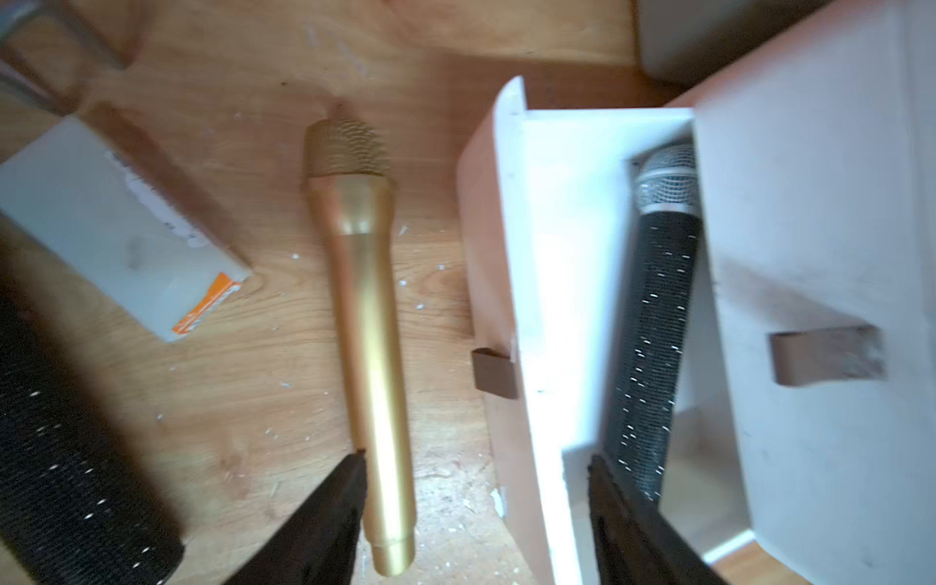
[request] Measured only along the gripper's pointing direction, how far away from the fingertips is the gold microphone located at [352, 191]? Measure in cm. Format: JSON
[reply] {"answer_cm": 10.3}
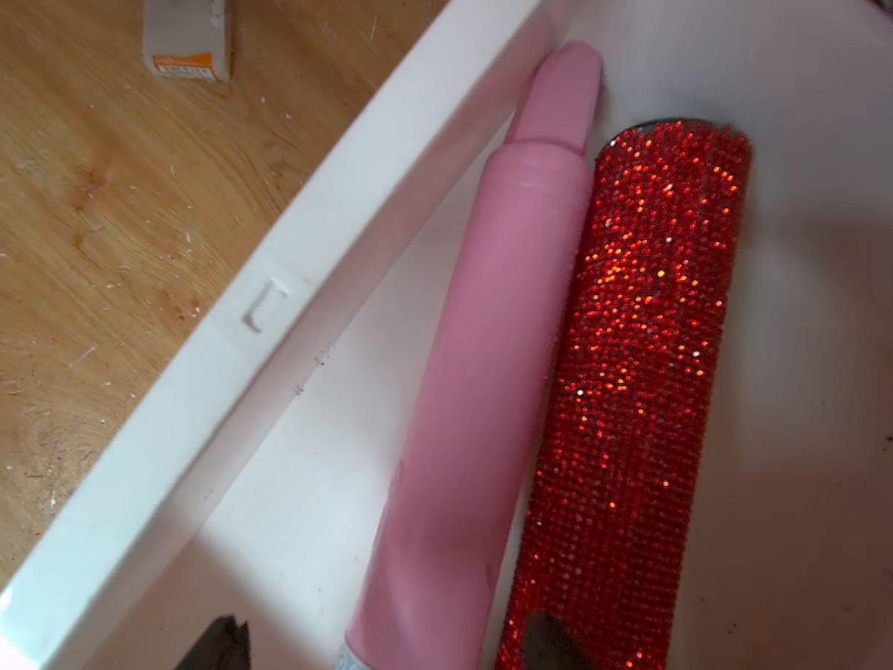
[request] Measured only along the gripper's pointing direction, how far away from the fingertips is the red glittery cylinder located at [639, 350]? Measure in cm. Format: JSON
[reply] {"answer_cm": 5.1}
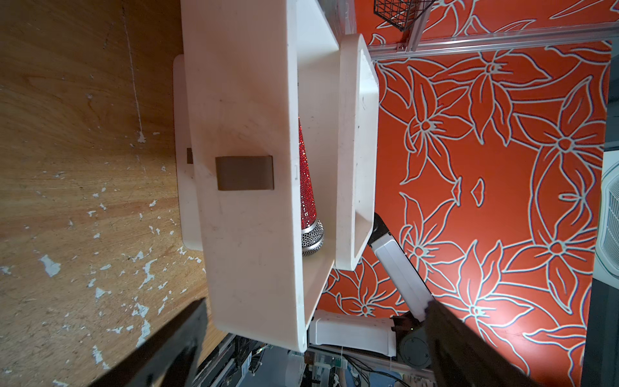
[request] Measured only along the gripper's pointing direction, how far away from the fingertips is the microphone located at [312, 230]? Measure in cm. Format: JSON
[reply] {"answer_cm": 14.3}
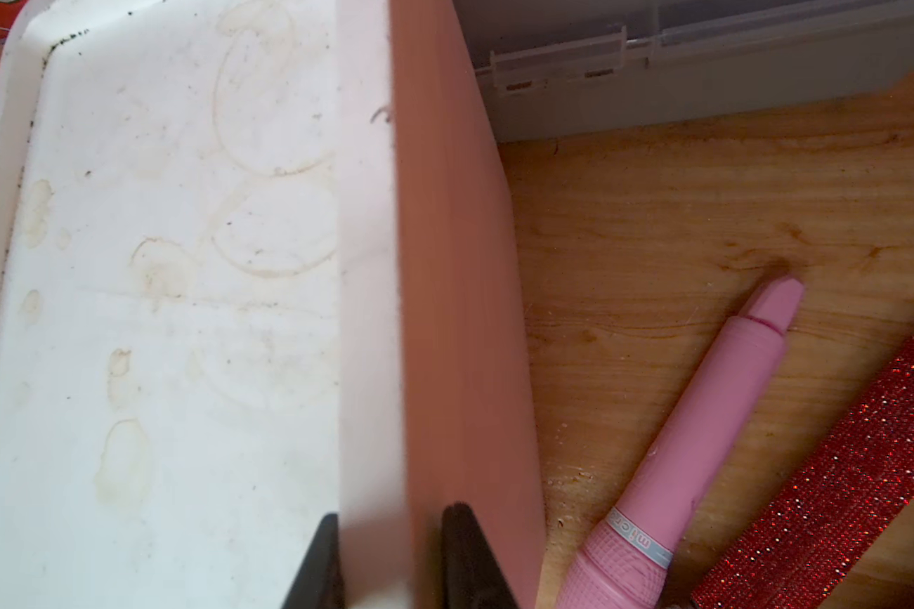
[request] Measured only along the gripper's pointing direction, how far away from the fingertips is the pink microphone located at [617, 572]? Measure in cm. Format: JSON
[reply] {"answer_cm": 10.4}
